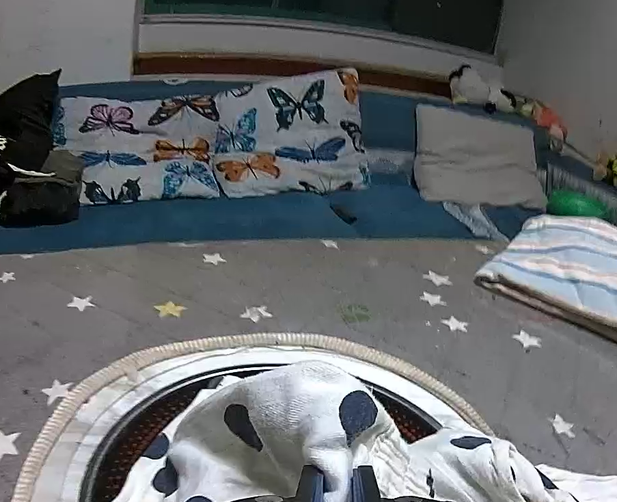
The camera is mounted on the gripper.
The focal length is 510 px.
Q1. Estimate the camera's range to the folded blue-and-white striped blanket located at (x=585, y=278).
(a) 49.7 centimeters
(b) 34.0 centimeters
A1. a

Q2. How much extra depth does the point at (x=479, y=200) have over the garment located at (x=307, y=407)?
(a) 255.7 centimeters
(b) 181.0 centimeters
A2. b

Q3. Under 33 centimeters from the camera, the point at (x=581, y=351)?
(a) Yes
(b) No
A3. b

